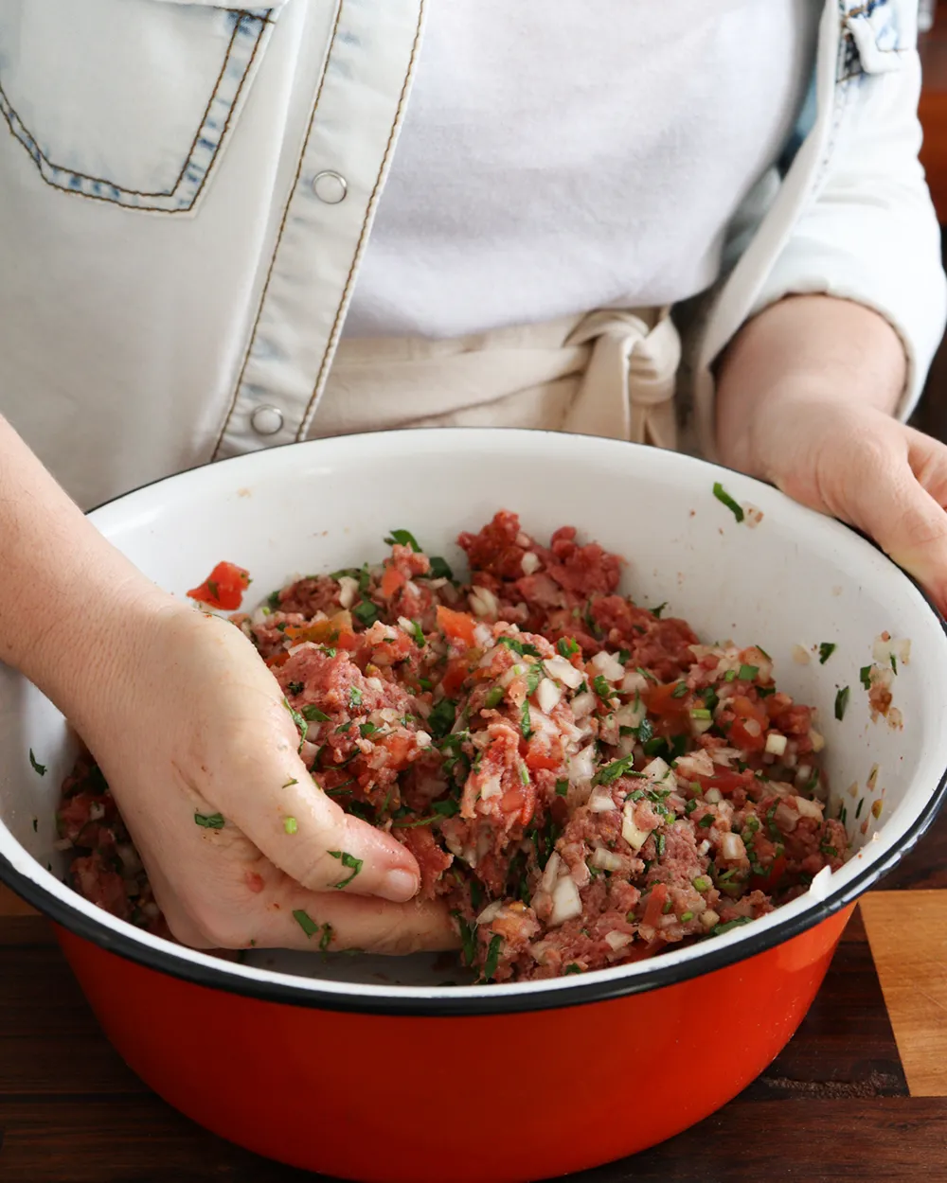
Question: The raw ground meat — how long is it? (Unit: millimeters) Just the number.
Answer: 275

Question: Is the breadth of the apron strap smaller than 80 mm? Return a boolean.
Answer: true

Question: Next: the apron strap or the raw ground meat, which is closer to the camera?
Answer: raw ground meat

